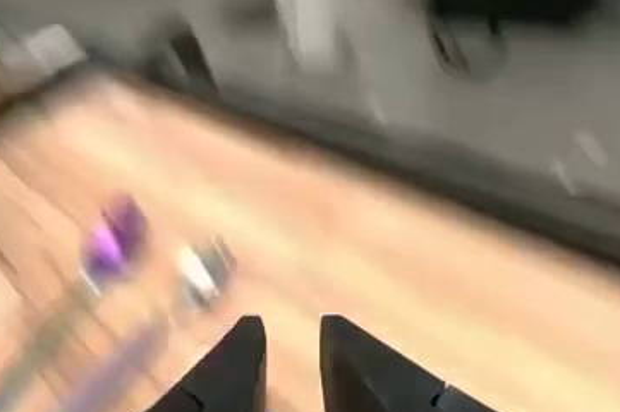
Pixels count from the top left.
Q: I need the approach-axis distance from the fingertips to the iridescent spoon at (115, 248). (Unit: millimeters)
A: about 286 mm
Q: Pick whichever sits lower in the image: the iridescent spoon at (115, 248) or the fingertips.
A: the fingertips
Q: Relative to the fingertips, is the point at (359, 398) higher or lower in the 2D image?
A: lower
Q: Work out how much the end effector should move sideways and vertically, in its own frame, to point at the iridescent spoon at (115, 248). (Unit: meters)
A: 0.107 m left, then 0.093 m down
